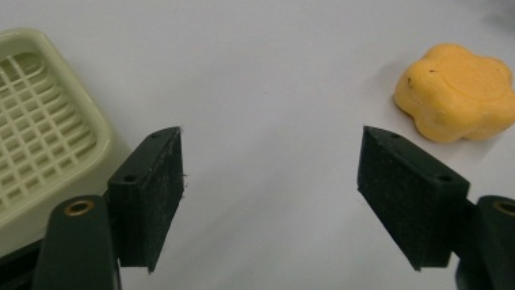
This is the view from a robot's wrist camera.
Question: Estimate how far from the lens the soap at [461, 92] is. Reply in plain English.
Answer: About 163 mm from the camera.

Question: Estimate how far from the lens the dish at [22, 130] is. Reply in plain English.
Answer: About 162 mm from the camera.

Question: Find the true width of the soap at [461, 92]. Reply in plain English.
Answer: Something like 63 mm.

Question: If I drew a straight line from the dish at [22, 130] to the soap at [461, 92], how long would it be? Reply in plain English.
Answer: Around 246 mm.

